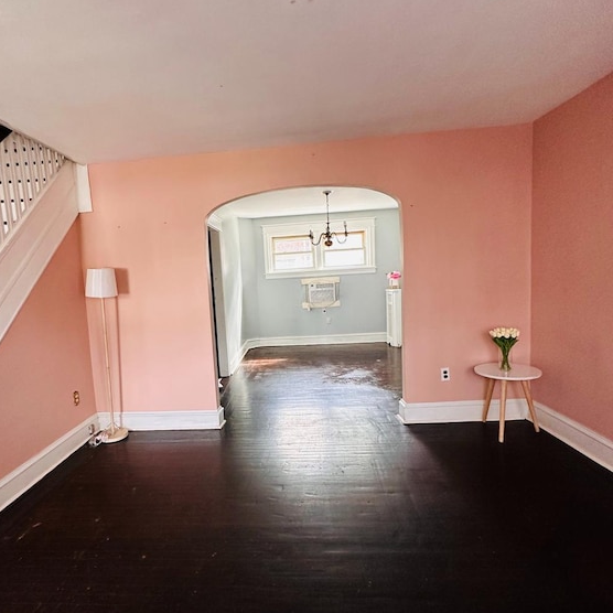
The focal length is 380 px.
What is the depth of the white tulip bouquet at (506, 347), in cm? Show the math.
Edge pixels: (493, 328), (508, 371)
True span: about 35.0 cm
Apparent span = sqrt((508 - 493)^2 + (371 - 328)^2) = 46 px
Distance = focal length * true span / apparent span = 380 * 35.0 / 46 = 289.1 cm
